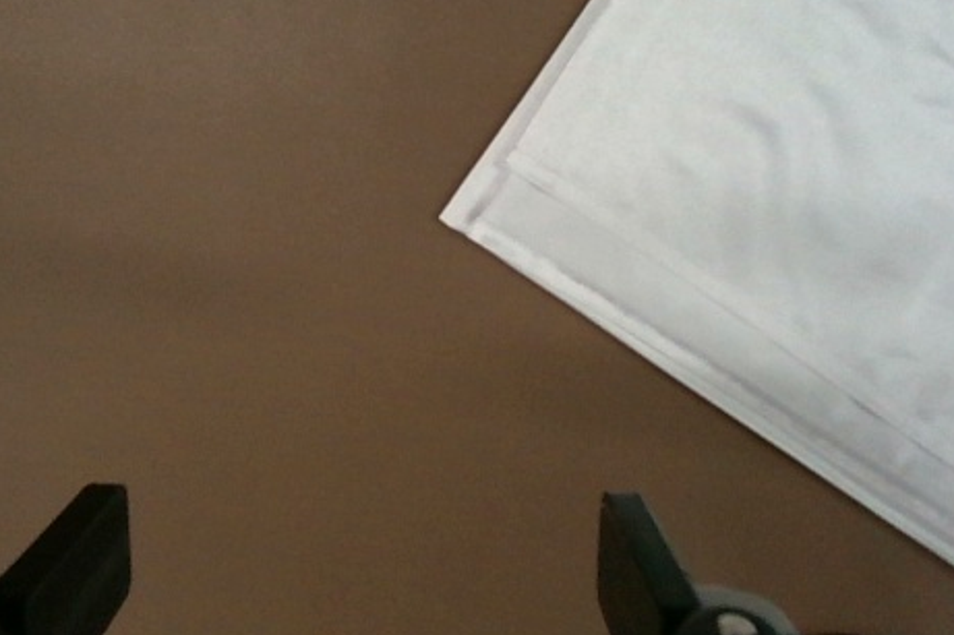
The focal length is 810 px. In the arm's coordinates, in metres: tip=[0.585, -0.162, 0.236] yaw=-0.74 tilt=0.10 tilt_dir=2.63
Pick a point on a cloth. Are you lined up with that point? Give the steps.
Cloth: pixel (785, 160)
Where the gripper would land: (440, 298)
Offset right in the picture ≈ 0.164 m
Offset up in the picture ≈ 0.067 m
Picture right, in the arm's axes = (cos(yaw), sin(yaw)) = (cos(-0.74), sin(-0.74)) = (0.738, -0.674)
Picture up, in the arm's axes = (-sin(yaw), cos(yaw)) = (0.674, 0.738)
Move = offset right × picture right + offset up × picture up = 0.164 × (0.738, -0.674) + 0.067 × (0.674, 0.738) = (0.166, -0.061) m
Target = tip + move = (0.585, -0.162) + (0.166, -0.061) = (0.751, -0.223) m
Distance to move = √(0.166² + (-0.061)²) = 0.177 m
Lined up (within 0.02 m)? 0.177 ≥ 0.02, so no
